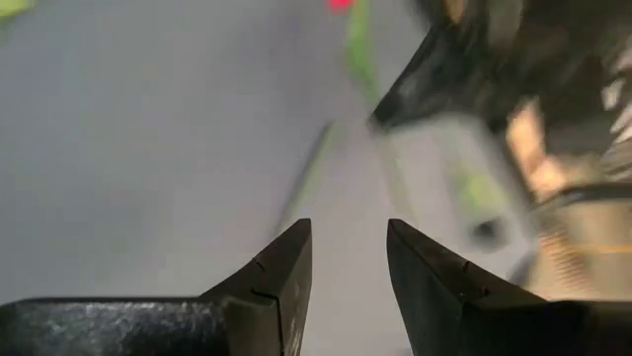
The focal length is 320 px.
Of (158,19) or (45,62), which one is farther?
(158,19)

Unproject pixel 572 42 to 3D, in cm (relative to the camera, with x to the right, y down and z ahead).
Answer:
(14.8, -8.1, 18.6)

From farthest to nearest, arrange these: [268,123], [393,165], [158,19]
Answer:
[393,165]
[268,123]
[158,19]

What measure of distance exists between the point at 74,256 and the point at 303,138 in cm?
19.7

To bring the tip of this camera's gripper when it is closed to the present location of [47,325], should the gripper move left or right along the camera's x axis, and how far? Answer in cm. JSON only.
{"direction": "left", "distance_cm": 4.1}

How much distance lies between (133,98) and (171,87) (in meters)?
0.028

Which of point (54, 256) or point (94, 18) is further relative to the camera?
point (94, 18)

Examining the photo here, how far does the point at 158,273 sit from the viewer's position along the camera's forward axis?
0.713 feet

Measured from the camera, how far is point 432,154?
43.7 centimetres

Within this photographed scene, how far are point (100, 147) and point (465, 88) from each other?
0.786ft

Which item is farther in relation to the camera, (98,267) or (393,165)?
(393,165)

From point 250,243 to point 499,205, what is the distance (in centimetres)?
45.5

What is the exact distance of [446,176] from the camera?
452 millimetres

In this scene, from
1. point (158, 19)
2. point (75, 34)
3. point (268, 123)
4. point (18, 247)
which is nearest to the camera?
point (18, 247)

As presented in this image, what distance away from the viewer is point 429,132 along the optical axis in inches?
17.22

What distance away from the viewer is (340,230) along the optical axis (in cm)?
32.2

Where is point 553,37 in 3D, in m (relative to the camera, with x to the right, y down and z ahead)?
(0.138, -0.084, 0.186)

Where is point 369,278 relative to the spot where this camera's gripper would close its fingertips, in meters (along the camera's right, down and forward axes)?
(0.041, 0.087, 0.230)

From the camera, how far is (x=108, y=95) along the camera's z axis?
0.695 ft

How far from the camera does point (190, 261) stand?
23.1 centimetres

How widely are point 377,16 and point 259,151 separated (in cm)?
25.4

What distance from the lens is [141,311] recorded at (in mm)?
34

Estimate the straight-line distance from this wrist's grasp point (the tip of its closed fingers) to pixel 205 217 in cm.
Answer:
16.6

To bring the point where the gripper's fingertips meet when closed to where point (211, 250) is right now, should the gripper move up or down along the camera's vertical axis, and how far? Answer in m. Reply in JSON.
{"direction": "down", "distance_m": 0.036}

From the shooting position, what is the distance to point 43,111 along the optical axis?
0.190 m

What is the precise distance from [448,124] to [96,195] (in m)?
0.438

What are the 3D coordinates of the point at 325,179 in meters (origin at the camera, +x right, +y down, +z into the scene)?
(0.004, 0.000, 0.318)
